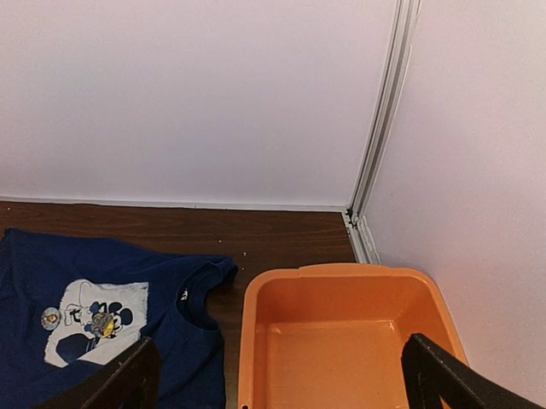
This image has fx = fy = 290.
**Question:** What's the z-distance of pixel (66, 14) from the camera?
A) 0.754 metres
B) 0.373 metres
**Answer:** B)

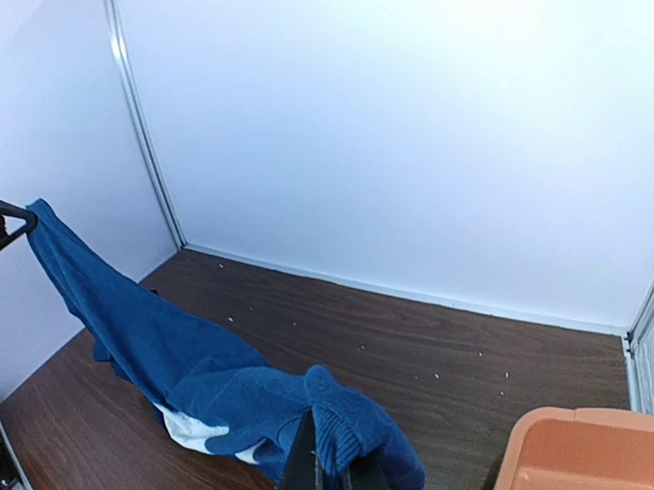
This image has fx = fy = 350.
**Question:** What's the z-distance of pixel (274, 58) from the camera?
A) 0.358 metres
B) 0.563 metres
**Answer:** B)

